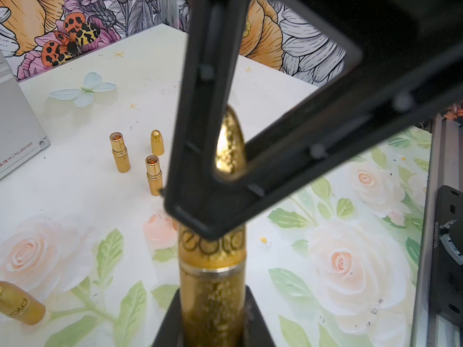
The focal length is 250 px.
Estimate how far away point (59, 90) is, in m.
0.488
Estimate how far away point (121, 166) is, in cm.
36.3
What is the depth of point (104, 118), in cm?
44.5
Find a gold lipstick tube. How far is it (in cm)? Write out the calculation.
Position in the image: (120, 154)
Opposite edges: (113, 132), (126, 171)
Apparent span = sqrt((126 - 113)^2 + (171 - 132)^2) = 41 px
Physical span ≈ 5.9 cm
Distance from the camera = focal length * physical span / apparent span = 250 * 5.9 / 41 = 36.0 cm
